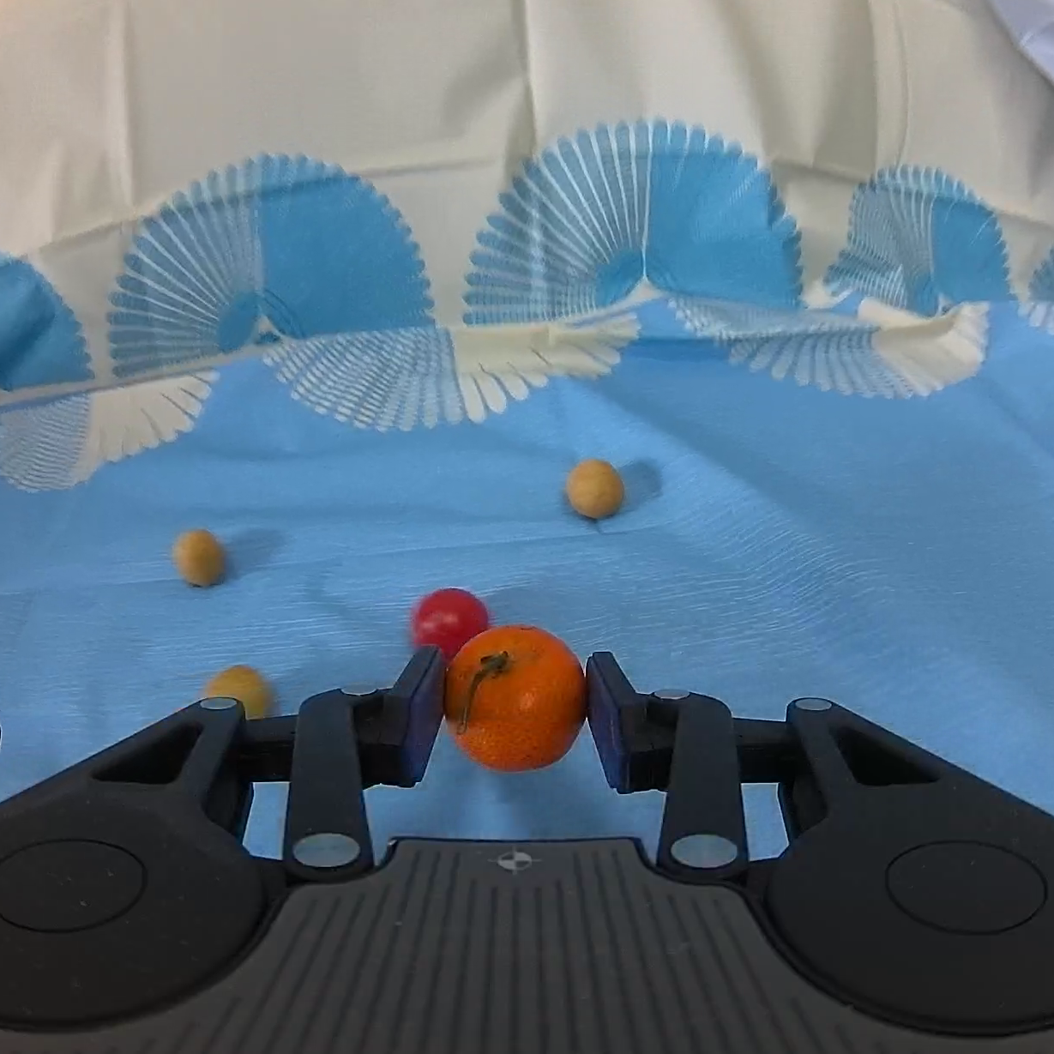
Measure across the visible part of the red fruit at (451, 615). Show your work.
Actual size ≈ 2.9 cm
Opposite edges: (414, 646), (475, 596)
Size in the image = √((475 - 414)² + (646 - 596)²) = 79 px
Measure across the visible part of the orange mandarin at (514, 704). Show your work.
Actual size ≈ 3.1 cm
Opposite edges: (512, 772), (518, 625)
Size in the image = √((518 - 512)² + (772 - 625)²) = 147 px
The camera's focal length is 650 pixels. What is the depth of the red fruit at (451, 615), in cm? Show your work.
Distance = focal length · actual size / size in the image = 650 · 2.9 / 79 = 23.9 cm
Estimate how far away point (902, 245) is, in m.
0.441
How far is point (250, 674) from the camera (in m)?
0.220
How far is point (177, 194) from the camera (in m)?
0.392
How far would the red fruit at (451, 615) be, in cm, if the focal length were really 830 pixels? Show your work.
Distance = focal length · actual size / size in the image = 830 · 2.9 / 79 = 30.5 cm
